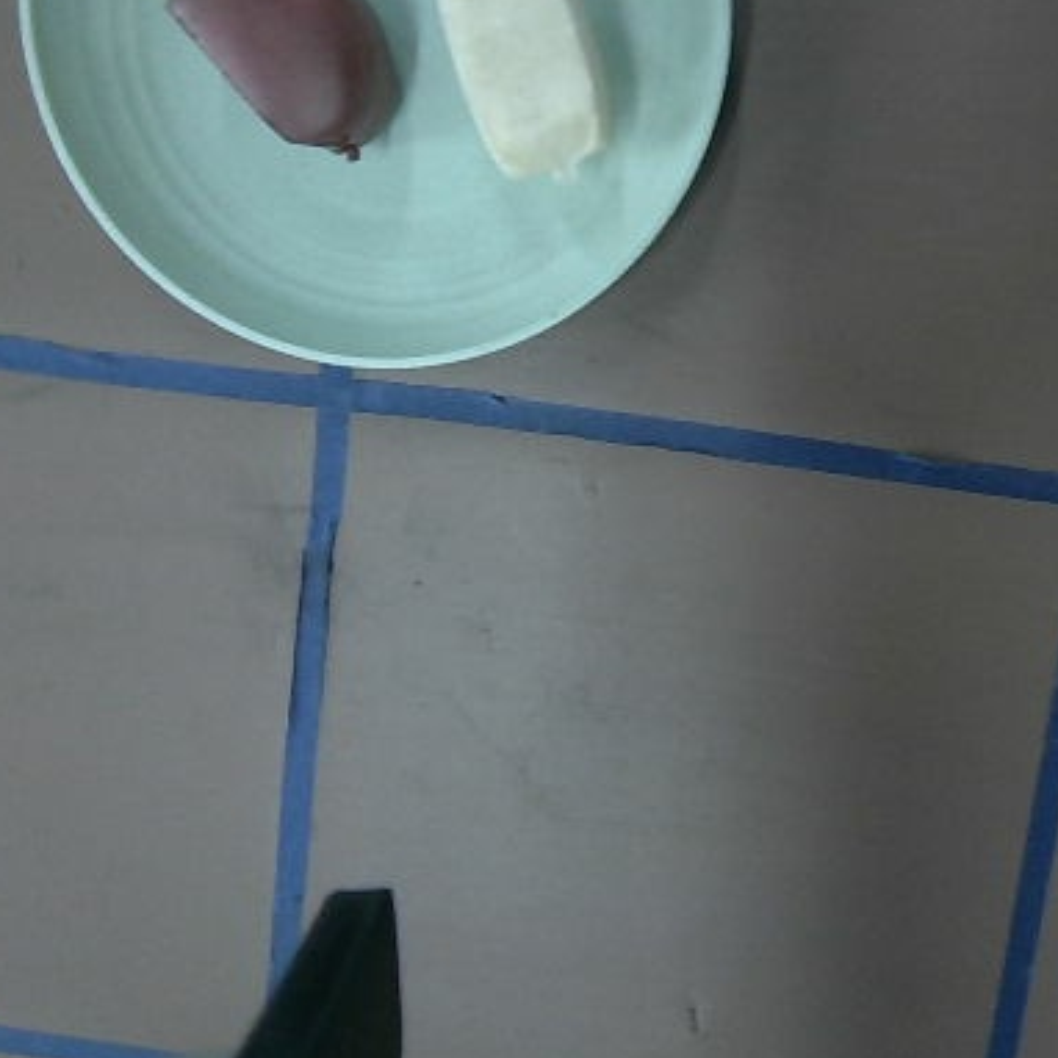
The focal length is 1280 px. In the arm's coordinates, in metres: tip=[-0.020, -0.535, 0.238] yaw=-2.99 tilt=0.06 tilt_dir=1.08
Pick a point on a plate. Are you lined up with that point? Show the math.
Plate: pixel (405, 256)
Going straight down, the gripper lands at: (747, 521)
Gap right in the picture ≈ -0.104 m
Gap up in the picture ≈ 0.083 m
Picture right, in the arm's axes = (cos(yaw), sin(yaw)) = (cos(-2.99), sin(-2.99)) = (-0.989, -0.151)
Picture up, in the arm's axes = (-sin(yaw), cos(yaw)) = (0.151, -0.989)
Move = gap right × picture right + gap up × picture up = -0.104 × (-0.989, -0.151) + 0.083 × (0.151, -0.989) = (0.115, -0.066) m
New position = tip + move = (-0.020, -0.535) + (0.115, -0.066) = (0.095, -0.601) m
Length of the move = √(0.115² + (-0.066)²) = 0.133 m
Lined up (within 0.02 m)? 0.133 ≥ 0.02, so no
